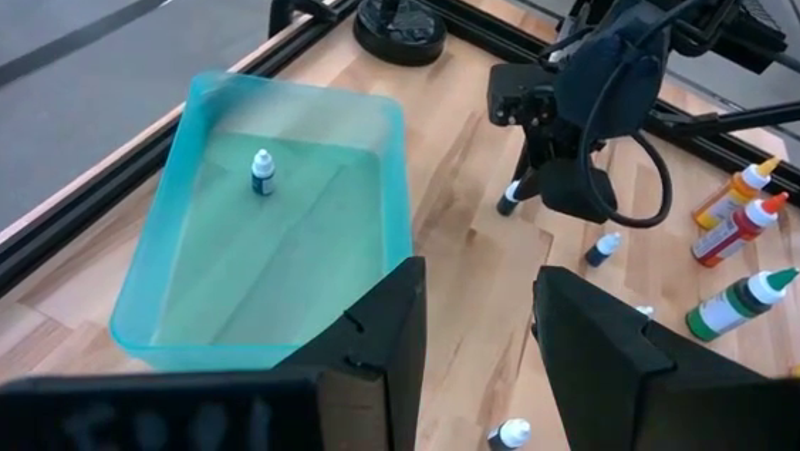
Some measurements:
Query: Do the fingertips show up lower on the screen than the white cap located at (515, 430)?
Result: No.
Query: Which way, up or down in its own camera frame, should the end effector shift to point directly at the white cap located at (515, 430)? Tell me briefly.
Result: The answer is down.
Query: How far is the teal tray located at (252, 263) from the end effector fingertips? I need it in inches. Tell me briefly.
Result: 12.5 in, roughly.
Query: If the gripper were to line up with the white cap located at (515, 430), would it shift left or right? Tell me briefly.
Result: I'd say right.
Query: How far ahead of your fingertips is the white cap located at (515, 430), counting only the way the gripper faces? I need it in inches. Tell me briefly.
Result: About 5.9 in.
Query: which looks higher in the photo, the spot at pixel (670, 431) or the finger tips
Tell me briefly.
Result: The finger tips are higher in the photo.
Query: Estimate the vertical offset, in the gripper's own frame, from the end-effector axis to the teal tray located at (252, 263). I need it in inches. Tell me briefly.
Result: It's 4.8 in down.
